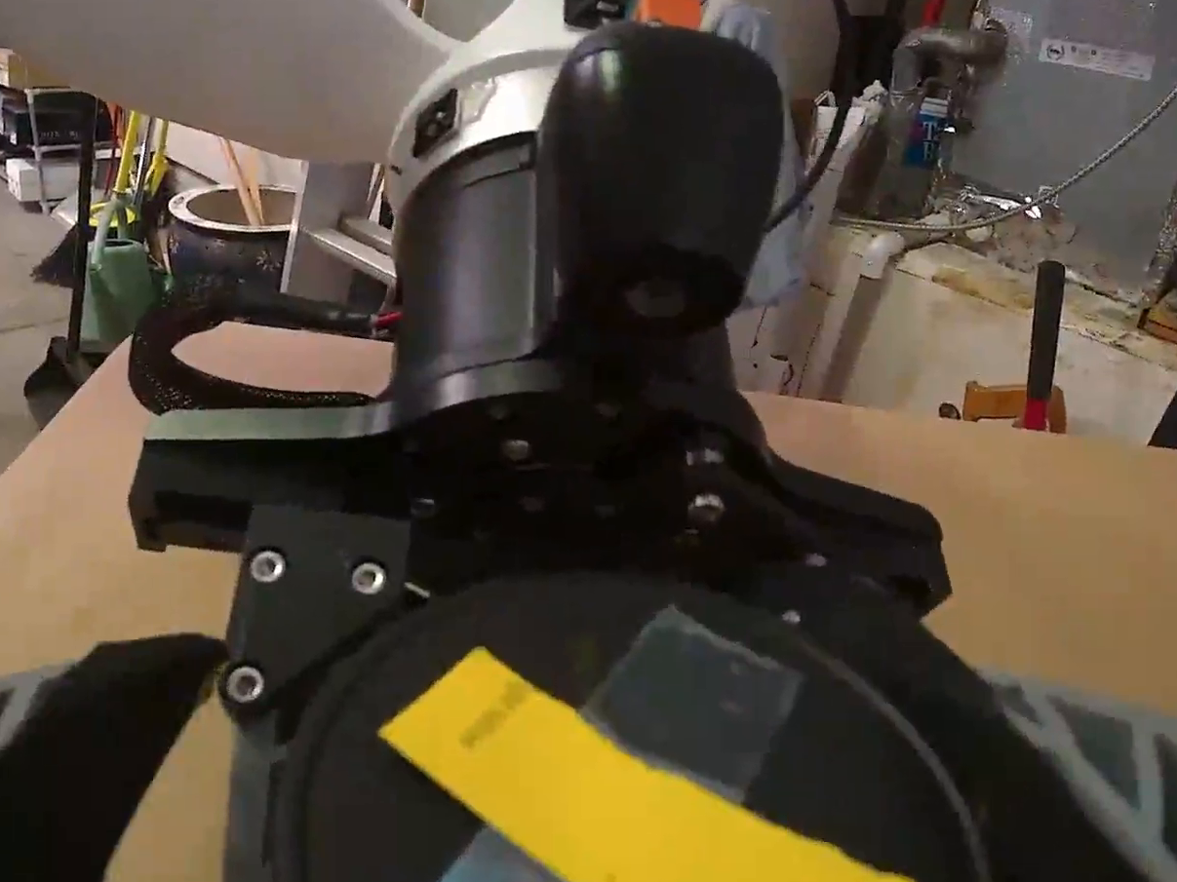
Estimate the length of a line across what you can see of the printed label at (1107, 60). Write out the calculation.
Physical span ≈ 15.0 cm
Opposite edges: (1041, 48), (1155, 69)
Apparent span = √((1155 − 1041)² + (69 − 48)²) = 116 px
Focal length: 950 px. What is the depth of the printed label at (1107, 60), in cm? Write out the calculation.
Distance from the camera = focal length × physical span ÷ apparent span = 950 × 15.0 ÷ 116 = 122.8 cm
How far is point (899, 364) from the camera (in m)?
1.279
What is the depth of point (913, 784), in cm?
8.9
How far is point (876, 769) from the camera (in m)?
0.090
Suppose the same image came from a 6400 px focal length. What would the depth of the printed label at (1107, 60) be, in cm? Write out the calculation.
Distance from the camera = focal length × physical span ÷ apparent span = 6400 × 15.0 ÷ 116 = 827.6 cm
